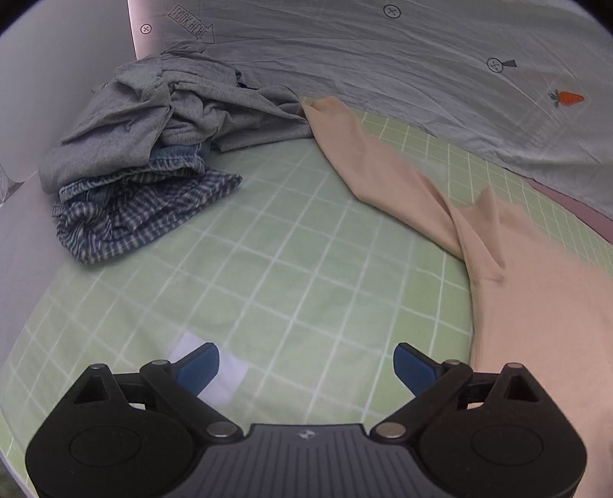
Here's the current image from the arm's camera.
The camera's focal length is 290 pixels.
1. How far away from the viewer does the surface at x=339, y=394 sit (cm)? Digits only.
19
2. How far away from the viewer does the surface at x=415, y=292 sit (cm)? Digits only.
24
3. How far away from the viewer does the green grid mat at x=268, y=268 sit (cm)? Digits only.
25
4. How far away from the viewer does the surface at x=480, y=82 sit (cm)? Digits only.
33
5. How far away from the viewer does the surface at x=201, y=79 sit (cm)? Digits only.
26
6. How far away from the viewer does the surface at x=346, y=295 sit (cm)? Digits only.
24
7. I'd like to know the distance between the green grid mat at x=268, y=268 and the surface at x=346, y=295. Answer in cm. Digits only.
7
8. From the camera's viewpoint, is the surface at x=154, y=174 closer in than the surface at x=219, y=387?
no
